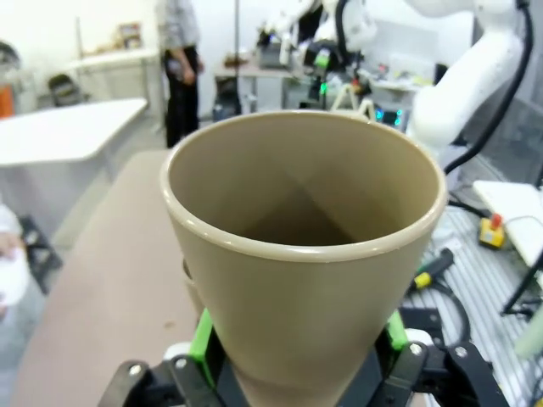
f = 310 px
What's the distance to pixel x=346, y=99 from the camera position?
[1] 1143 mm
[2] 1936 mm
[2]
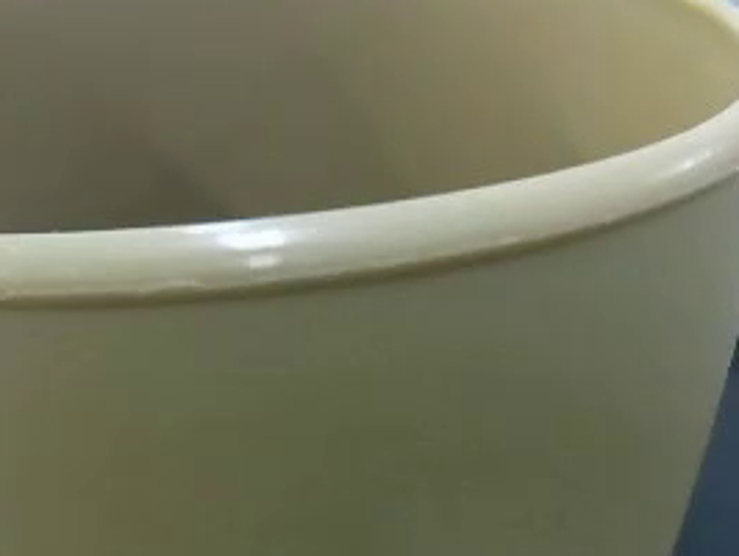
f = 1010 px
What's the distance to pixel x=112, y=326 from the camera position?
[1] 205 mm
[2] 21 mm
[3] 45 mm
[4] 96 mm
[3]
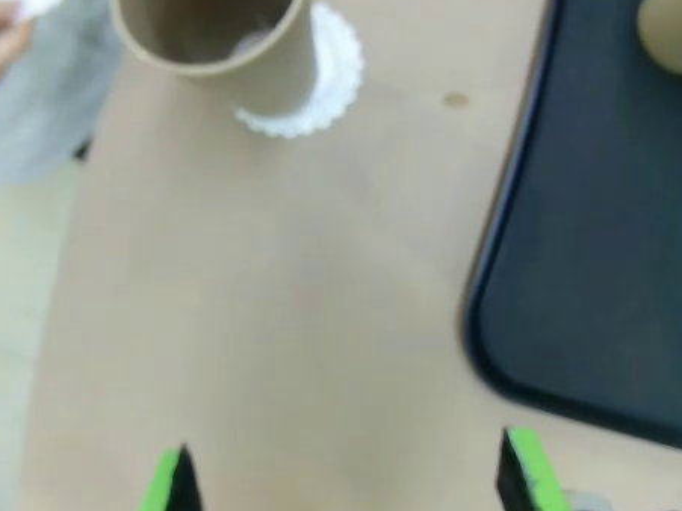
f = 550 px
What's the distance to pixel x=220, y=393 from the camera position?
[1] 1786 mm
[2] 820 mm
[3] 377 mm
[3]
